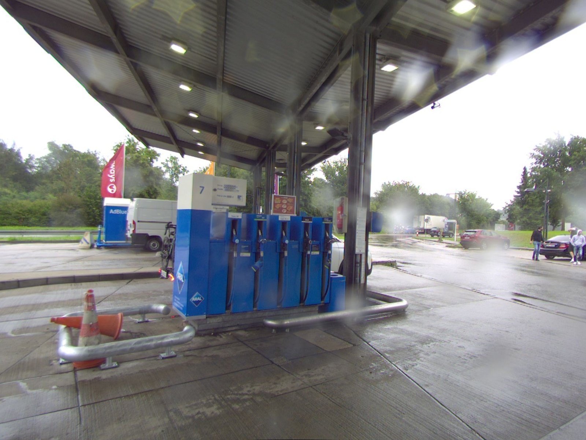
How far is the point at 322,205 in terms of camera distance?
60.2m

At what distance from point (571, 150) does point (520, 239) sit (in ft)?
51.9

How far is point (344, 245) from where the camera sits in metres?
6.45

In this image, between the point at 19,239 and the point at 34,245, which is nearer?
the point at 34,245

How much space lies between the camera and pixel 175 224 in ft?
15.6

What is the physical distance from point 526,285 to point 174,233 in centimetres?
888

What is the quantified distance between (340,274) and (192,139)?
682 inches

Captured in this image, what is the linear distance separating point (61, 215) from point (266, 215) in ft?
131

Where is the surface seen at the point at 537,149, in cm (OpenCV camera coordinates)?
(3605, -1002, 5292)

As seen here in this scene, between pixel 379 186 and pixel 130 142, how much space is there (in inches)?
2061

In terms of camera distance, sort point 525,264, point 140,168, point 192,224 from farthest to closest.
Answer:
point 140,168 > point 525,264 > point 192,224

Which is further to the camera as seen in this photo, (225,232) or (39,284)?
(39,284)

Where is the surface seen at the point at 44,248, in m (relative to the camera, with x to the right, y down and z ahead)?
(-11.31, 1.22, 16.50)

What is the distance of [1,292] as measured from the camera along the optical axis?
6790mm

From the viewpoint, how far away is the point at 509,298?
7355mm

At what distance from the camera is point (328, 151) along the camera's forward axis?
19.8 metres

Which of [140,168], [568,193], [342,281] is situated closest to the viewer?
[342,281]

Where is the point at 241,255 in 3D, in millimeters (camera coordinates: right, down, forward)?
(-707, 472, 5000)

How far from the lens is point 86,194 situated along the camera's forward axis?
131 feet

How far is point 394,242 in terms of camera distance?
69374 millimetres

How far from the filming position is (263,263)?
5.16 m

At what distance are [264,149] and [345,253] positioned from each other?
40.0 feet
